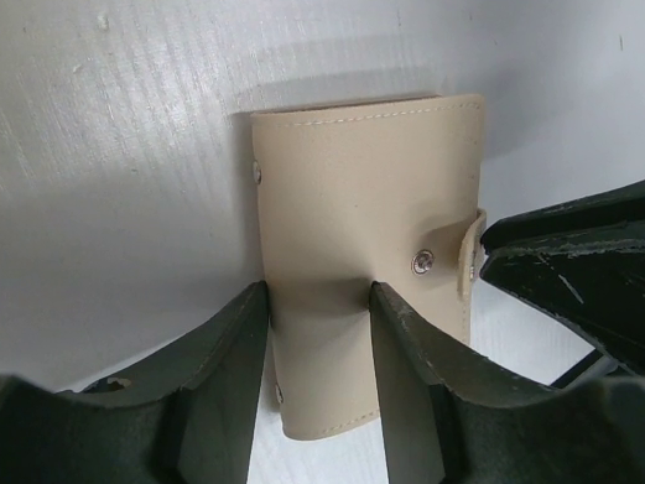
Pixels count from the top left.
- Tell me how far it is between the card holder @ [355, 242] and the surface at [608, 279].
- The distance is about 7.1 centimeters.
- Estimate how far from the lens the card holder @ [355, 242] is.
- Around 14.6 centimeters.
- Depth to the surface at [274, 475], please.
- 17.1 centimeters, roughly.
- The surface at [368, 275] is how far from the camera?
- Depth: 15.1 centimeters.
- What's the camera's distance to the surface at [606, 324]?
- 14.1 centimeters from the camera.
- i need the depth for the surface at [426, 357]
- Close to 8.8 centimeters.
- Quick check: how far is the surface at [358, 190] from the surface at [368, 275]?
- It's about 2.8 centimeters.
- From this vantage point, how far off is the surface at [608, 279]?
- Estimated at 13.4 centimeters.
